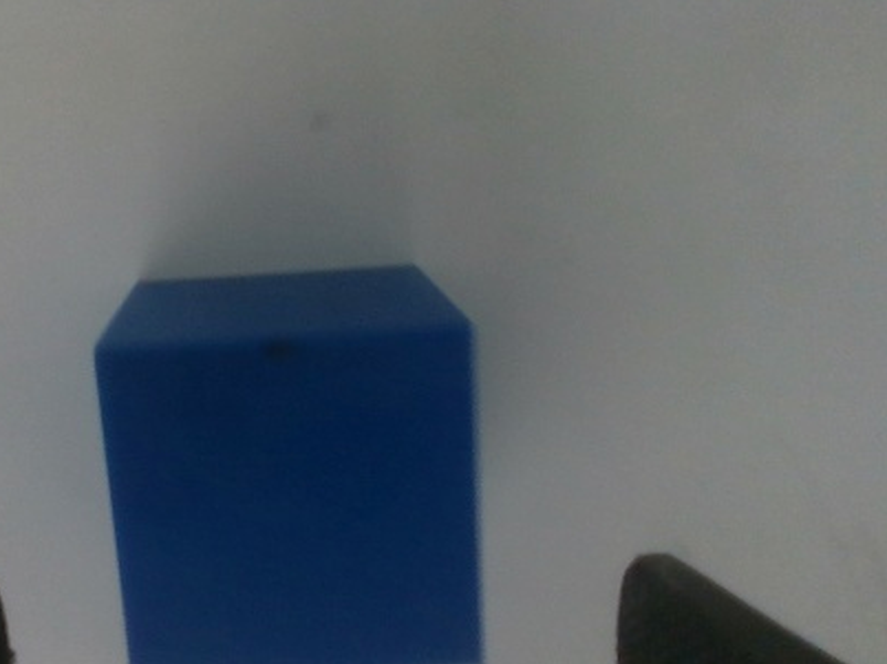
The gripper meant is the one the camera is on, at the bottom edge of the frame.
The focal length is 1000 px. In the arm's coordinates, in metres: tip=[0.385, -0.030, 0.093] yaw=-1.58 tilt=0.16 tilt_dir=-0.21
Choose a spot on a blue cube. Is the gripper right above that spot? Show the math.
Blue cube: at (294, 473)
Going straight down, the gripper lands at: (321, 573)
Offset right in the image ≈ -0.002 m
Offset up in the image ≈ 0.015 m
Image right, in the arm's axes = (cos(yaw), sin(yaw)) = (cos(-1.58), sin(-1.58)) = (-0.009, -1.000)
Image up, in the arm's axes = (-sin(yaw), cos(yaw)) = (1.000, -0.009)
Move = offset right × image right + offset up × image up = -0.002 × (-0.009, -1.000) + 0.015 × (1.000, -0.009) = (0.015, 0.002) m
Goal = tip + move = (0.385, -0.030) + (0.015, 0.002) = (0.400, -0.028) m
Length of the move = √(0.015² + 0.002²) = 0.015 m
Lined up (within 0.02 m)? 0.015 < 0.02, so yes
